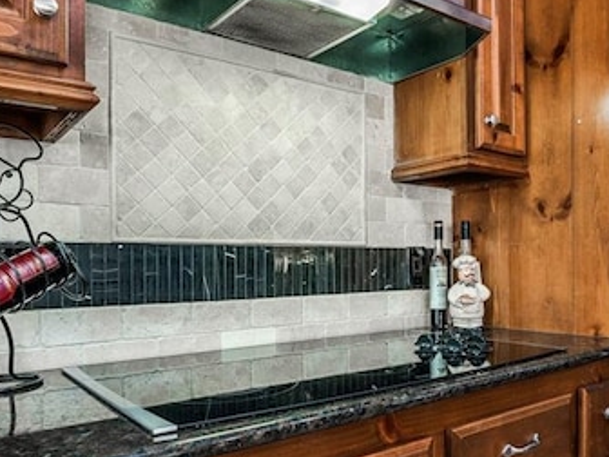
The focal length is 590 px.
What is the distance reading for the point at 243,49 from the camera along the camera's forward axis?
1615 millimetres

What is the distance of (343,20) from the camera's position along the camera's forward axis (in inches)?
58.9

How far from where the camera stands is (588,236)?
1.62 m

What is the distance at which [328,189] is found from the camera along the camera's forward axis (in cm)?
175

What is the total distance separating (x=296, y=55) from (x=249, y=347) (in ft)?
2.67

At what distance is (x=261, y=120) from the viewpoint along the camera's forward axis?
1630 millimetres

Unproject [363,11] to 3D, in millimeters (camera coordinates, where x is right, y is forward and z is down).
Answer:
(145, 1436, -504)

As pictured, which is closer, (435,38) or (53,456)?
(53,456)

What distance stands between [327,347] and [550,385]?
0.56m

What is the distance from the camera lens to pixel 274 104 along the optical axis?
1.66 metres

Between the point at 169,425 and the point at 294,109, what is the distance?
1105 millimetres

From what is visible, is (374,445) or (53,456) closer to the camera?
(53,456)

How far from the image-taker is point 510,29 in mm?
1708

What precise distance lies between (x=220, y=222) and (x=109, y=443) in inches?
33.4

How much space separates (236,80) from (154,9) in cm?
25

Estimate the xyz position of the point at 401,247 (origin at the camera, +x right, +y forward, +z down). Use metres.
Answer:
(0.32, 1.90, 0.06)

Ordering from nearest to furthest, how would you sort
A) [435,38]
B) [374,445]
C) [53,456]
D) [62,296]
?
[53,456]
[374,445]
[62,296]
[435,38]

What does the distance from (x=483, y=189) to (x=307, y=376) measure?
108 centimetres

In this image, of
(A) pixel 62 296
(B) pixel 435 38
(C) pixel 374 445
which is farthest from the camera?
(B) pixel 435 38

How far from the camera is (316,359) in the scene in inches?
52.0

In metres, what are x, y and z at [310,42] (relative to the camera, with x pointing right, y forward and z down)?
(0.02, 1.62, -0.49)

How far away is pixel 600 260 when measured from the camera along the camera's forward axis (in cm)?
158

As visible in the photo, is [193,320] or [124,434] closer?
[124,434]
